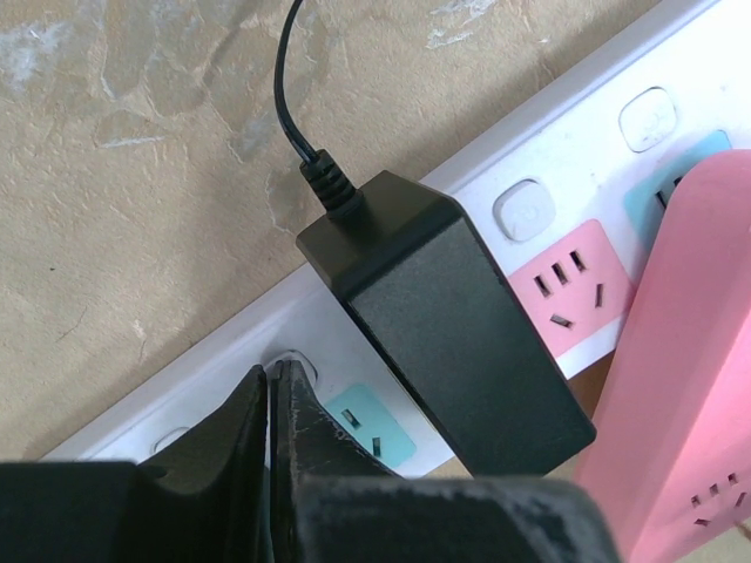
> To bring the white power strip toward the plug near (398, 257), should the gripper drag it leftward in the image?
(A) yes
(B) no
(A) yes
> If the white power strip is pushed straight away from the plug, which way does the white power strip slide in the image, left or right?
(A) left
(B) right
(B) right
